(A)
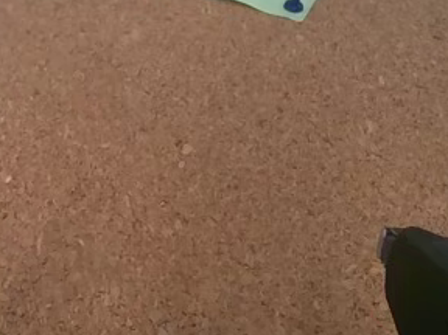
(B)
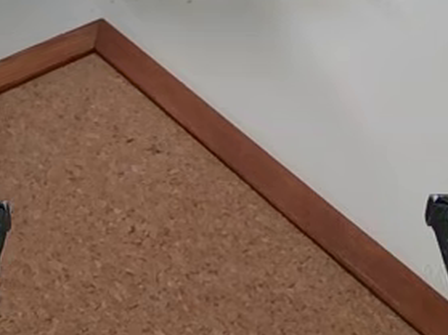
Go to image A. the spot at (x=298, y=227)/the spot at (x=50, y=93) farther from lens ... the spot at (x=50, y=93)
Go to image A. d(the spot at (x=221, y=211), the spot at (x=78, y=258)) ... 4.4 centimetres
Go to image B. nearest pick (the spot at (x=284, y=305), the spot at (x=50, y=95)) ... the spot at (x=284, y=305)
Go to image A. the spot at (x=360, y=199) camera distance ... 18.7 centimetres
